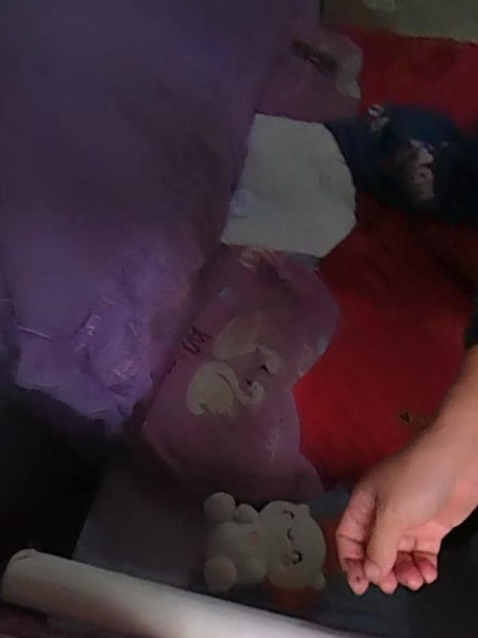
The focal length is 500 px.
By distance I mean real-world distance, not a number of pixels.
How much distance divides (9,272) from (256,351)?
1.603ft

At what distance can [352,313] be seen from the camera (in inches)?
45.99

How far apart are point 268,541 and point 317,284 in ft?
1.932

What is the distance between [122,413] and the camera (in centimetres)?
92.0

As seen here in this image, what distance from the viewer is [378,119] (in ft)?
4.748

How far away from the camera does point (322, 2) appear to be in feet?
6.473

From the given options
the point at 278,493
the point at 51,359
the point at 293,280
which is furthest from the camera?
the point at 293,280

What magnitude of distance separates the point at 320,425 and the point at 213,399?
8.79 inches

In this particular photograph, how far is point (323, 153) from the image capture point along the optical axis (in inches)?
56.60

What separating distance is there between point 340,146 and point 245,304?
1.929 feet

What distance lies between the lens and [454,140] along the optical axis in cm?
133.6

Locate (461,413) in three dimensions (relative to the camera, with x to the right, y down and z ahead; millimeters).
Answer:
(151, 64, 338)

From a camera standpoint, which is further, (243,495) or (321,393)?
(321,393)

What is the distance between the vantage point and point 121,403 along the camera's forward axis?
0.885 meters

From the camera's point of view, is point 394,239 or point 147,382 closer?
point 147,382

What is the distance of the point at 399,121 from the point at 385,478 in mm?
1324

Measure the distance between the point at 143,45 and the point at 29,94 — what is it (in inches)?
9.27

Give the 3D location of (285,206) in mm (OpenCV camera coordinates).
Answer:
(131, -316, 1399)

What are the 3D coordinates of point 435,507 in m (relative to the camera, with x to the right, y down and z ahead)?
(0.130, 0.125, 0.331)

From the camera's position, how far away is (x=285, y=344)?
1072mm

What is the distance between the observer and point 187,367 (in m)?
1.003

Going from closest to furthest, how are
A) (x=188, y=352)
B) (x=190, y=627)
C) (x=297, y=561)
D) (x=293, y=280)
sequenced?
(x=190, y=627) → (x=297, y=561) → (x=188, y=352) → (x=293, y=280)
